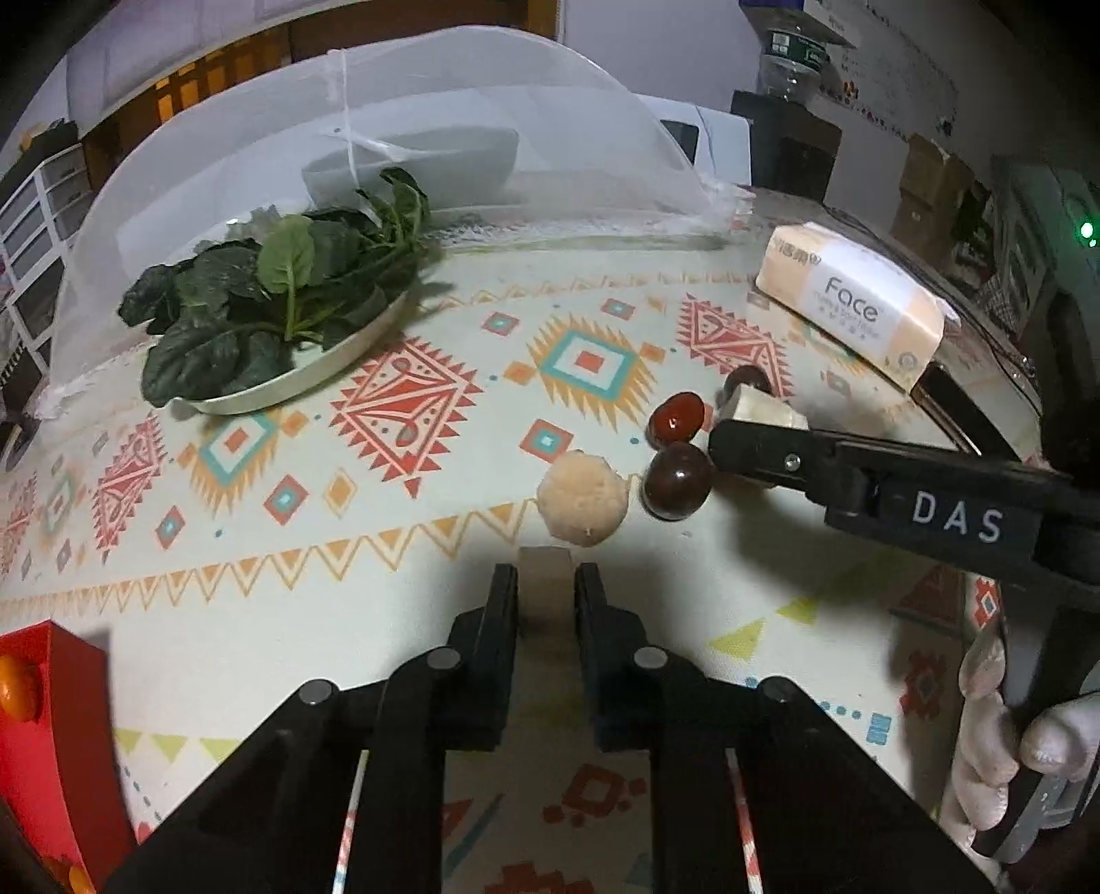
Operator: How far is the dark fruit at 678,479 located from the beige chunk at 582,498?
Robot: That's roughly 3.3 cm.
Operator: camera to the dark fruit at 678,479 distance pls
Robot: 13.6 cm or so.
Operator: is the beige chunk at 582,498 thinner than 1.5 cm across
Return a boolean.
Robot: false
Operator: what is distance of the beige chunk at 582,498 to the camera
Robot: That's 13.3 cm.
